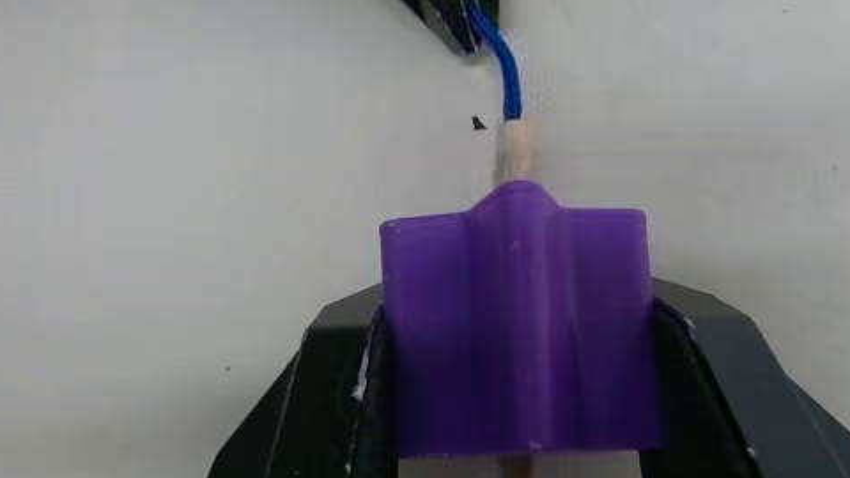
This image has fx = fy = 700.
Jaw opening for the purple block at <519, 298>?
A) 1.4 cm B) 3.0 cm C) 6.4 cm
B
